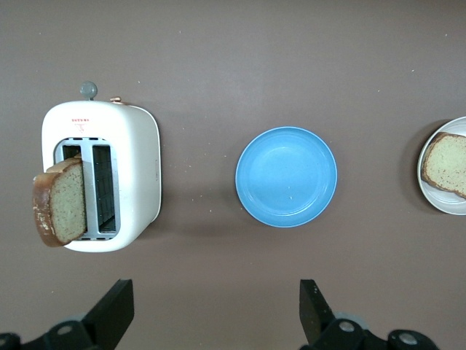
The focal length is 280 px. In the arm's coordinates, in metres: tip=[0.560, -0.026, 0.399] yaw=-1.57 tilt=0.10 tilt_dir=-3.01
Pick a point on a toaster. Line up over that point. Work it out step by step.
Toaster: at (115, 136)
Going straight down, the gripper lands at: (227, 170)
Offset right in the picture ≈ -0.153 m
Offset up in the picture ≈ 0.077 m
Picture right, in the arm's axes = (cos(yaw), sin(yaw)) = (cos(-1.57), sin(-1.57)) = (0.001, -1.000)
Picture up, in the arm's axes = (-sin(yaw), cos(yaw)) = (1.000, 0.001)
Move = offset right · picture right + offset up · picture up = -0.153 · (0.001, -1.000) + 0.077 · (1.000, 0.001) = (0.077, 0.153) m
Goal = tip + move = (0.560, -0.026) + (0.077, 0.153) = (0.637, 0.127) m
Length of the move = √(0.077² + 0.153²) = 0.171 m
Lined up already (within 0.02 m)? 0.171 ≥ 0.02, so no
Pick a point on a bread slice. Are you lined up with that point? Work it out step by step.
Bread slice: at (59, 204)
Going straight down, the gripper lands at: (227, 170)
Offset right in the picture ≈ -0.207 m
Offset up in the picture ≈ -0.003 m
Picture right, in the arm's axes = (cos(yaw), sin(yaw)) = (cos(-1.57), sin(-1.57)) = (0.001, -1.000)
Picture up, in the arm's axes = (-sin(yaw), cos(yaw)) = (1.000, 0.001)
Move = offset right · picture right + offset up · picture up = -0.207 · (0.001, -1.000) + (-0.003) · (1.000, 0.001) = (-0.003, 0.207) m
Goal = tip + move = (0.560, -0.026) + (-0.003, 0.207) = (0.557, 0.181) m
Length of the move = √((-0.003)² + 0.207²) = 0.207 m
Lined up (within 0.02 m)? 0.207 ≥ 0.02, so no
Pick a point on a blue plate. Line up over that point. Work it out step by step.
Blue plate: at (285, 179)
Going straight down, the gripper lands at: (227, 170)
Offset right in the picture ≈ 0.116 m
Offset up in the picture ≈ -0.018 m
Picture right, in the arm's axes = (cos(yaw), sin(yaw)) = (cos(-1.57), sin(-1.57)) = (0.001, -1.000)
Picture up, in the arm's axes = (-sin(yaw), cos(yaw)) = (1.000, 0.001)
Move = offset right · picture right + offset up · picture up = 0.116 · (0.001, -1.000) + (-0.018) · (1.000, 0.001) = (-0.018, -0.116) m
Goal = tip + move = (0.560, -0.026) + (-0.018, -0.116) = (0.542, -0.142) m
Length of the move = √((-0.018)² + (-0.116)²) = 0.117 m
Lined up already (within 0.02 m)? 0.117 ≥ 0.02, so no
